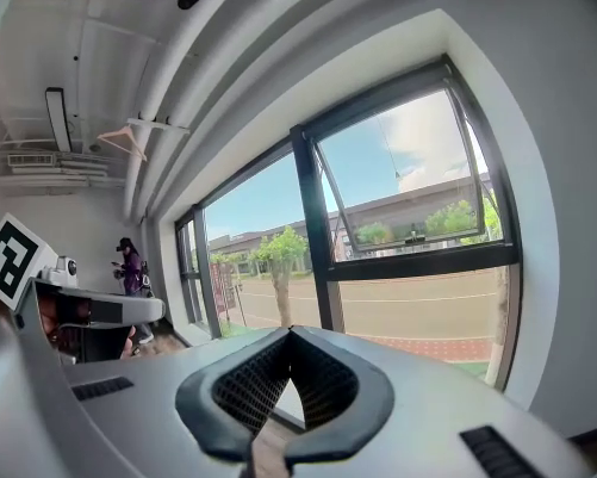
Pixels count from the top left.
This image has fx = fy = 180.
Question: Find the real distance, not the image one, between the person seen at 129,266 and point 184,269.
Answer: approx. 0.81 meters

Question: The person seen at 129,266 closer than 0.8 meters to the lens? Answer yes or no.
Answer: no

Question: What distance is point 291,125 from the camera at?
Answer: approx. 1.00 meters

Question: Now determine: point 197,269 or point 311,237, which is farther from the camera?
Answer: point 197,269

Question: How far does point 197,209 lie from the point of view of this shot?
Answer: approx. 2.02 meters

Question: Is point 275,76 farther from the camera than point 159,208? Answer yes or no.
Answer: no

Question: What's the depth of point 184,269 in this frame?
Answer: approx. 2.48 meters

